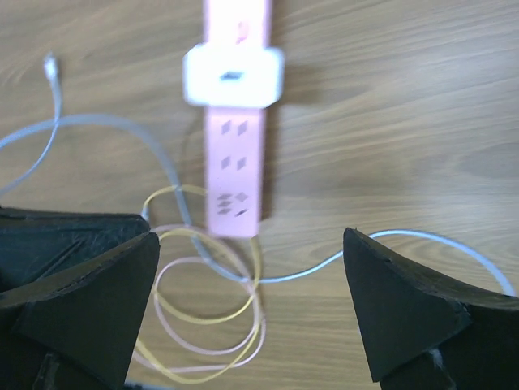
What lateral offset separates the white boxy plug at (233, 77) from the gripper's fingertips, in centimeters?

1.0 cm left

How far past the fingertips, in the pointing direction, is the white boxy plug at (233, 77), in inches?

3.7 in

